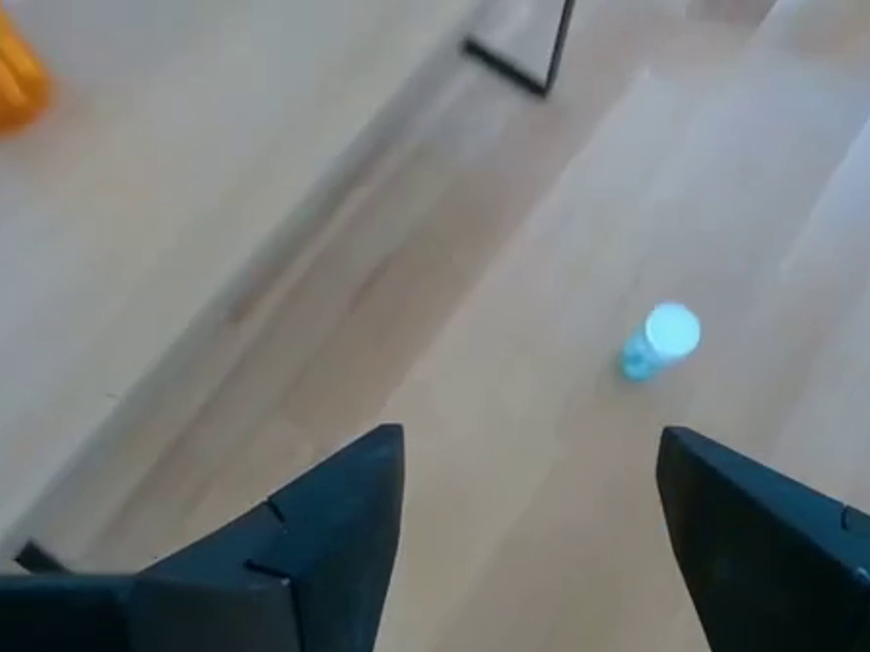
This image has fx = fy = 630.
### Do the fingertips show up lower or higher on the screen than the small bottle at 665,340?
lower

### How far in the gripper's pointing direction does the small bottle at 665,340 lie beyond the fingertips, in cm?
18.8 centimeters

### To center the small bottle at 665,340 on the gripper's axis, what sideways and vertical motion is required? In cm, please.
right: 8.0 centimeters / down: 4.1 centimeters

